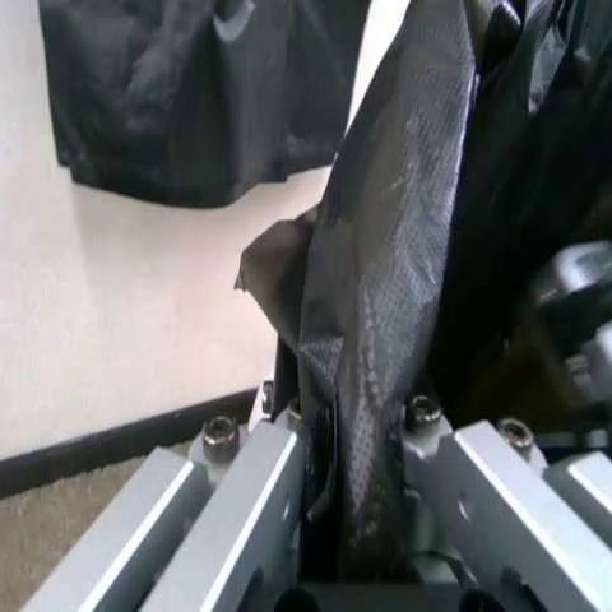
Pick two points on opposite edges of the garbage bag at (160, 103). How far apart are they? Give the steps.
Real size ≈ 26.6 cm
Edges: (50, 103), (348, 103)
Apparent size = 348 - 50 = 298 px
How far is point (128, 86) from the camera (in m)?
0.28
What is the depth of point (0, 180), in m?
0.34
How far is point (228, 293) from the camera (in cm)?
52.3
